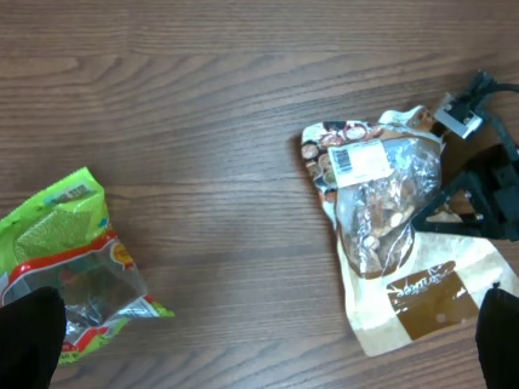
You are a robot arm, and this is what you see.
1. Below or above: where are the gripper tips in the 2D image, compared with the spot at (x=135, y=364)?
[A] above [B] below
[A] above
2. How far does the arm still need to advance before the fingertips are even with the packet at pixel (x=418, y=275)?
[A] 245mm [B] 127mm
[A] 245mm
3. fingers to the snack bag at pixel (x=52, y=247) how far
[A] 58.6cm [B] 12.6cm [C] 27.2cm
[C] 27.2cm
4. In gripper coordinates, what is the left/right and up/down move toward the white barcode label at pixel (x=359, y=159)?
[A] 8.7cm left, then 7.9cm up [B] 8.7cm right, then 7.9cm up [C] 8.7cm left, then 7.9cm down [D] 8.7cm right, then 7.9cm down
[D] 8.7cm right, then 7.9cm down
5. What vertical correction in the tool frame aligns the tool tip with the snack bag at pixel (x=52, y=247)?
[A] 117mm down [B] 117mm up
[A] 117mm down
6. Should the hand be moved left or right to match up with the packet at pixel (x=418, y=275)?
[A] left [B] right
[B] right
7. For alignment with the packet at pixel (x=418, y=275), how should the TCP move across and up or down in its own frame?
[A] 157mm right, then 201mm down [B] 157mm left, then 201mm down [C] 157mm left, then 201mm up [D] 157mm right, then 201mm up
[A] 157mm right, then 201mm down
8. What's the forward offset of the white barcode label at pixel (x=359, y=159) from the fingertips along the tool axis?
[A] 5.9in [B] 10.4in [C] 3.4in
[B] 10.4in
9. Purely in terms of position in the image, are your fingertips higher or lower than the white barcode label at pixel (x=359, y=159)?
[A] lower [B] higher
[A] lower
